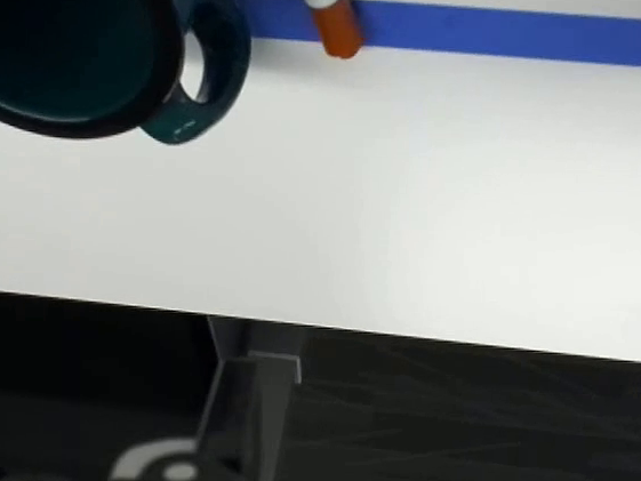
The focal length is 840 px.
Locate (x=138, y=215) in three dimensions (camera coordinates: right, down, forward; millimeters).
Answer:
(-105, -14, 485)

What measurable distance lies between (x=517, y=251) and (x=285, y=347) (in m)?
0.708

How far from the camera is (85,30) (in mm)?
318

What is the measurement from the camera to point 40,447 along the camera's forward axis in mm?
1172

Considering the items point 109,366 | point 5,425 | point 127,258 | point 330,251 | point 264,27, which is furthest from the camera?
point 5,425

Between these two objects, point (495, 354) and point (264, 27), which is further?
point (495, 354)

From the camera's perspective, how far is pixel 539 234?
445 mm

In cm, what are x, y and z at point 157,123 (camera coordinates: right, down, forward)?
(-5.9, -4.2, 30.8)

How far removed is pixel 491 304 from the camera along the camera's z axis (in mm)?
501

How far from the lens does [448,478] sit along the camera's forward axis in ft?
7.958

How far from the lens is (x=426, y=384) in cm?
203.2

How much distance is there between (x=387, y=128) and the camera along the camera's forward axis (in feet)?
1.316

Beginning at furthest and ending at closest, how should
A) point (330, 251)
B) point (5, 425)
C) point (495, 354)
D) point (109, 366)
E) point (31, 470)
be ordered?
point (495, 354) > point (31, 470) > point (5, 425) > point (109, 366) > point (330, 251)

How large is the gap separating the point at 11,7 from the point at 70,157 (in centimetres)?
14.5

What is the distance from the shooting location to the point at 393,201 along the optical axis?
0.441 meters

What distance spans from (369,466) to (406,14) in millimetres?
2241

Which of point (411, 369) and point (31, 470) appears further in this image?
point (411, 369)

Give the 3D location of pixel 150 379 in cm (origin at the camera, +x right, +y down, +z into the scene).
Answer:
(-20.1, 16.5, 98.1)

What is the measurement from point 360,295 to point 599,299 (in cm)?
14.0

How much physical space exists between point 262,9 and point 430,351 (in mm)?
1621

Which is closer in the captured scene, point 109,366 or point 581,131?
point 581,131

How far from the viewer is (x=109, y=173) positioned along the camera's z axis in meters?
0.458

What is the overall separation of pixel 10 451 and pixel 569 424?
1397mm
